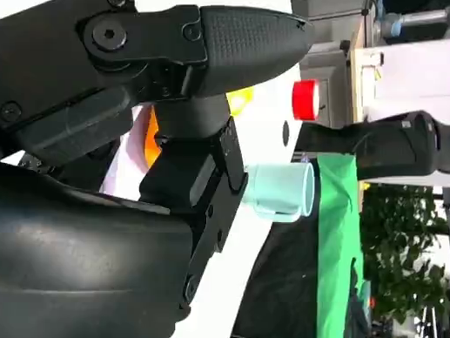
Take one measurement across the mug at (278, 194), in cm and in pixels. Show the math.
Physical span ≈ 8.3 cm
Edge pixels: (278, 165), (278, 222)
Span in the image = 222 − 165 = 57 px
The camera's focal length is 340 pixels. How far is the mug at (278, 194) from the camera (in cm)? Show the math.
Distance from the camera = focal length × physical span / span in the image = 340 × 8.3 / 57 = 49.5 cm
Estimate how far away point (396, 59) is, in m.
1.732
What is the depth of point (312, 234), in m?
0.984
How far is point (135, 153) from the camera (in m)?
0.290
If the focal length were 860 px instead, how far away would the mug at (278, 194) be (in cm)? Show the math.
Distance from the camera = focal length × physical span / span in the image = 860 × 8.3 / 57 = 125.2 cm
